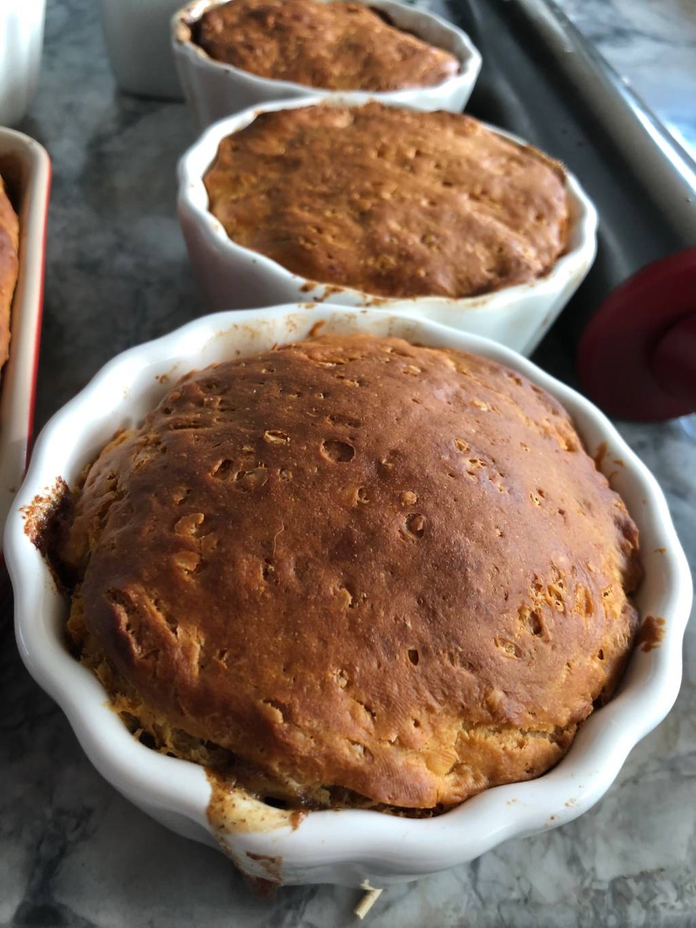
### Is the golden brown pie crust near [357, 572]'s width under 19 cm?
yes

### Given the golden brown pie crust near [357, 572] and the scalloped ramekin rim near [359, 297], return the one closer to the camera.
the golden brown pie crust

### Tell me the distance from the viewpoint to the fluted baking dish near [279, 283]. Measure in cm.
32 cm

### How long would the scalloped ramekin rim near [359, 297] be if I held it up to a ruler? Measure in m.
0.12 m

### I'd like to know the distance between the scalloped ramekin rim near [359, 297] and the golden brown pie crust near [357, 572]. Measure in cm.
9 cm

